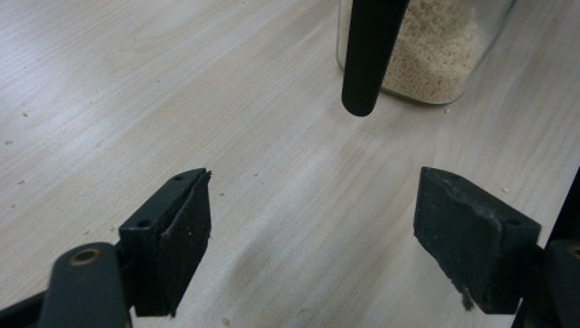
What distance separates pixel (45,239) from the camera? 13.4 centimeters.
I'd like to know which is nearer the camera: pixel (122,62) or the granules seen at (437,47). The granules seen at (437,47).
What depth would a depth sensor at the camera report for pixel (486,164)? 13.8 centimeters.
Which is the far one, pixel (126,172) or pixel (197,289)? Pixel (126,172).
